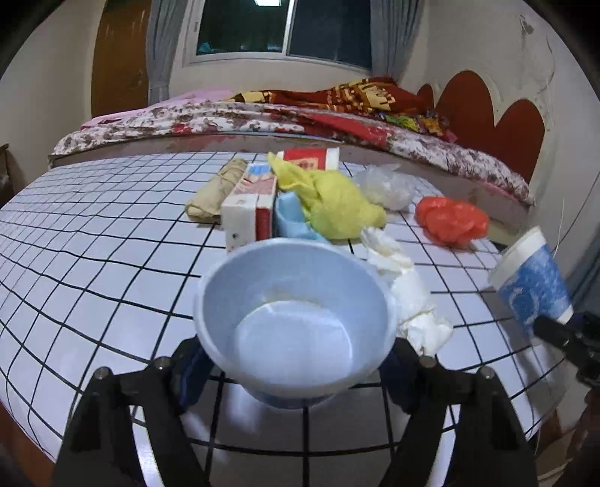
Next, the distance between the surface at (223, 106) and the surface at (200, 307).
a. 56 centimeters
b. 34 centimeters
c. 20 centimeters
a. 56 centimeters
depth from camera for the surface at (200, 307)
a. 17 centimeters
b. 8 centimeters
b. 8 centimeters
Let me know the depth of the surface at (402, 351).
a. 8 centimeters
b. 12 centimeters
a. 8 centimeters
